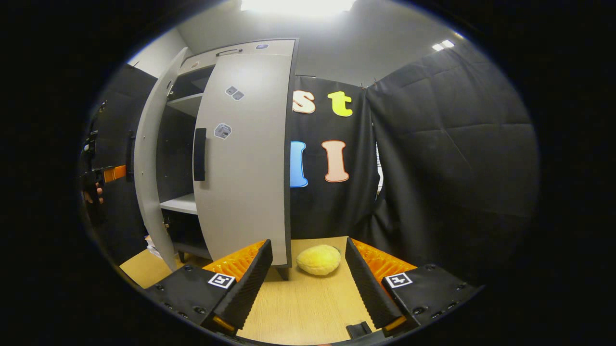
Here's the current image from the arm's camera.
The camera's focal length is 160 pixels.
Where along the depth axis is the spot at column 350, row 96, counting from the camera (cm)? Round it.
Close to 61 cm.
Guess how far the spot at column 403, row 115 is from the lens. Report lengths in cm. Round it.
About 42 cm.
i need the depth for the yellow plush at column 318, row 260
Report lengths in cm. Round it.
It's 33 cm away.
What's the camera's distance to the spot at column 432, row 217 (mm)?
The depth is 338 mm.
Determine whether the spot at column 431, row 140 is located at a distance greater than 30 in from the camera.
no
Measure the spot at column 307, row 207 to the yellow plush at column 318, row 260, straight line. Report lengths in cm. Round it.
Around 25 cm, point to point.
